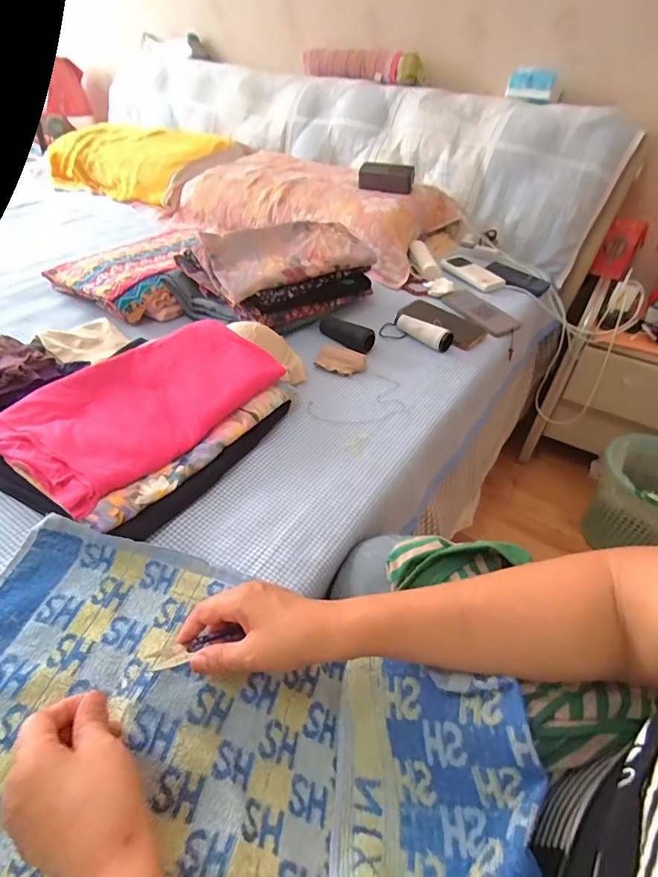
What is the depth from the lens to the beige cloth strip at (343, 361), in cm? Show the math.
Edge pixels: (317, 354), (366, 368)
Real size across the line of sight: about 8.3 cm
Size in the image = sqrt((366 - 317)^2 + (368 - 354)^2) = 51 px
Focal length: about 440 px
Depth = focal length * real size / size in the image = 440 * 8.3 / 51 = 71.6 cm
